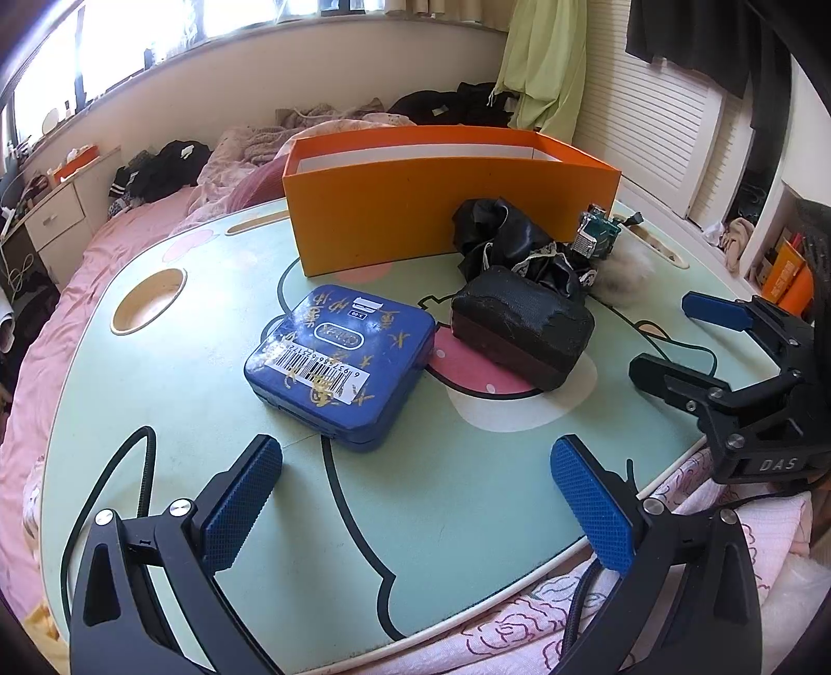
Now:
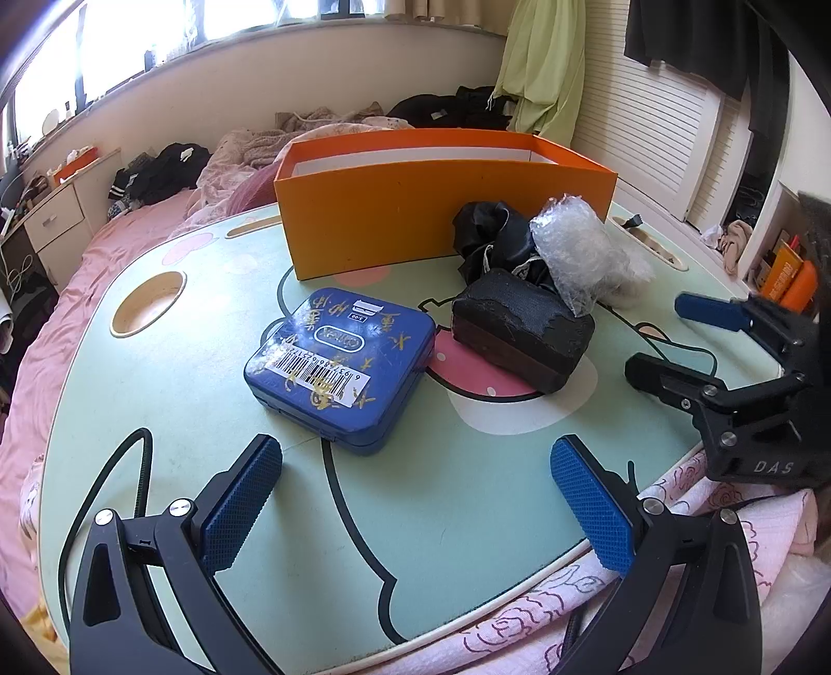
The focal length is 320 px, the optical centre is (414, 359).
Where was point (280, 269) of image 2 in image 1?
[280, 265]
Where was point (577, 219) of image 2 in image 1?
moved
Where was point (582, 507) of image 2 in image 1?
on the gripper
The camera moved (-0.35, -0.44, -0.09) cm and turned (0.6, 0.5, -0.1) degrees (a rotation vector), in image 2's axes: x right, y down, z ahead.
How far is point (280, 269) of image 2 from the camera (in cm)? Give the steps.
Same point in image 1: (280, 265)
Lens distortion: too large to triangulate
Depth: about 21.4 cm
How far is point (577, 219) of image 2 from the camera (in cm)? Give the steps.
Same point in image 1: it moved, so can't triangulate
Depth: about 12.8 cm
